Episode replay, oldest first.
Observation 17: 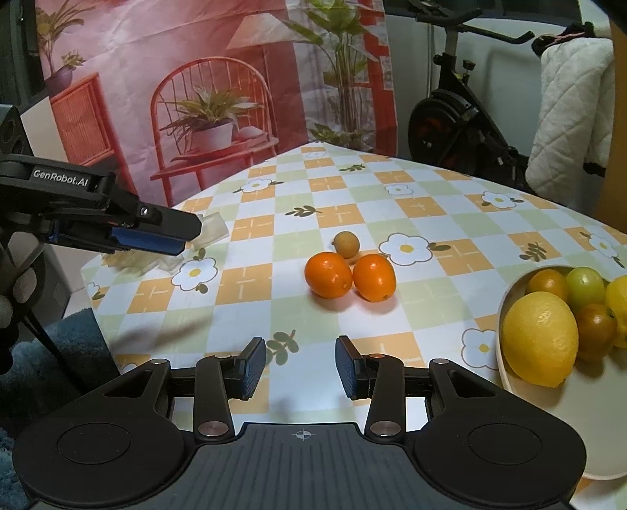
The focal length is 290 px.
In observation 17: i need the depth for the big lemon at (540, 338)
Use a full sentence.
The distance from the camera to the big lemon at (540, 338) is 12.9 centimeters.

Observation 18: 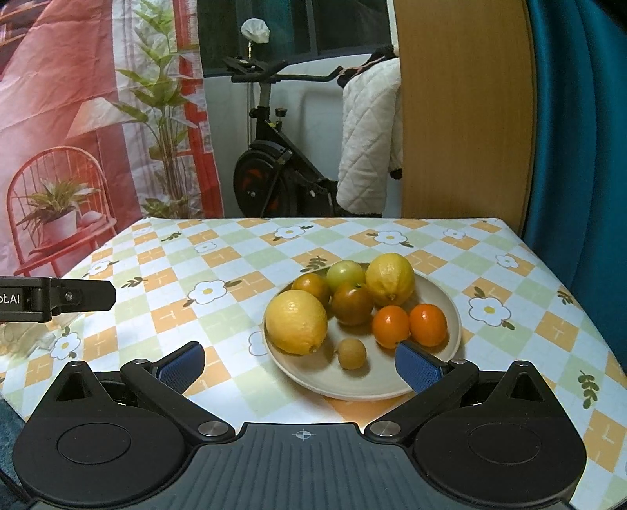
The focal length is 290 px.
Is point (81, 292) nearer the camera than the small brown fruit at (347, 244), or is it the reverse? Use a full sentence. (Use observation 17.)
The nearer to the camera, of point (81, 292) and the small brown fruit at (347, 244), is the small brown fruit at (347, 244).

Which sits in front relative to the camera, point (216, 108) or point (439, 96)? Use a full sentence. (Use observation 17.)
Between point (216, 108) and point (439, 96), the one more in the foreground is point (216, 108).

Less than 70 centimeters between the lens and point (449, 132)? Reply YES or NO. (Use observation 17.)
NO

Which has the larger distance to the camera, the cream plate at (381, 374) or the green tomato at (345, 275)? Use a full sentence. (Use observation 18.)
Ranking the cream plate at (381, 374) and the green tomato at (345, 275) by depth, the farther comes out as the green tomato.

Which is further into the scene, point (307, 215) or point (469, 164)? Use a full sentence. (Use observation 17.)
Depth comparison of point (307, 215) and point (469, 164): the farther is point (469, 164).

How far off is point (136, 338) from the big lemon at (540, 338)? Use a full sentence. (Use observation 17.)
From the big lemon at (540, 338) to point (136, 338) it is 32.7 centimeters.

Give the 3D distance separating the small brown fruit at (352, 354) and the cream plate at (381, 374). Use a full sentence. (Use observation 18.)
The segment joining the small brown fruit at (352, 354) and the cream plate at (381, 374) has a length of 3.4 centimeters.

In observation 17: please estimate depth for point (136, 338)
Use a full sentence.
Point (136, 338) is at a depth of 24.9 centimeters.

